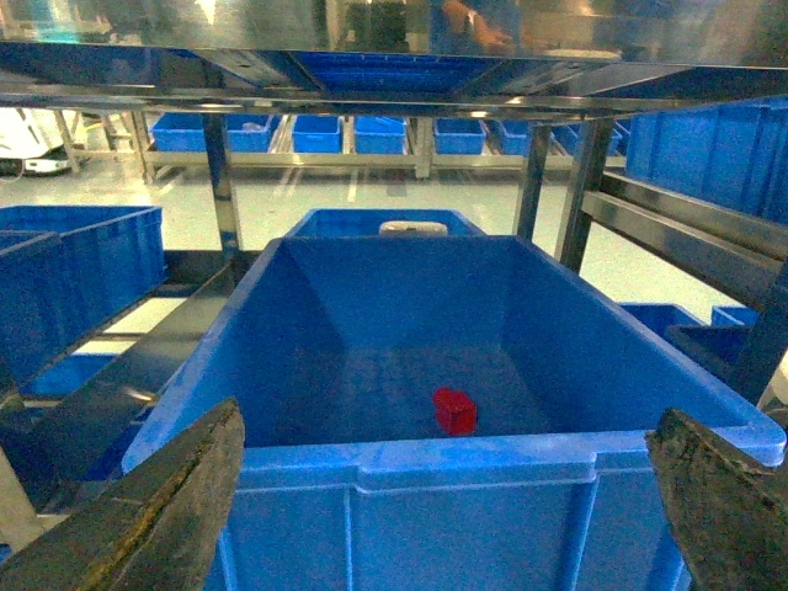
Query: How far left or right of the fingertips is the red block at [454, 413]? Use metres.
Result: 0.041 right
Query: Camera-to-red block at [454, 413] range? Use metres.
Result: 0.534
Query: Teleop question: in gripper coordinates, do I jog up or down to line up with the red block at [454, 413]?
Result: down
